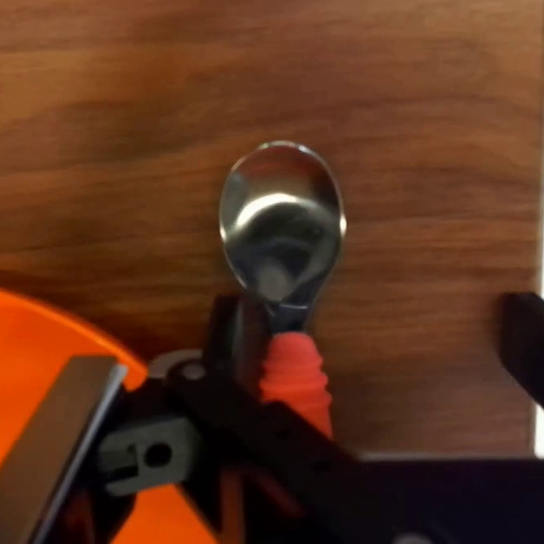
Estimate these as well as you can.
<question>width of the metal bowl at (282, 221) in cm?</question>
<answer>3.2 cm</answer>
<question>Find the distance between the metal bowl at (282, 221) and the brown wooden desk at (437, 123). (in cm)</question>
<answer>4.6 cm</answer>
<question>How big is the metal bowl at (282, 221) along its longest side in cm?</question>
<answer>5.0 cm</answer>
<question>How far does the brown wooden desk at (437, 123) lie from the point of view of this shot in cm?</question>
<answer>14.9 cm</answer>
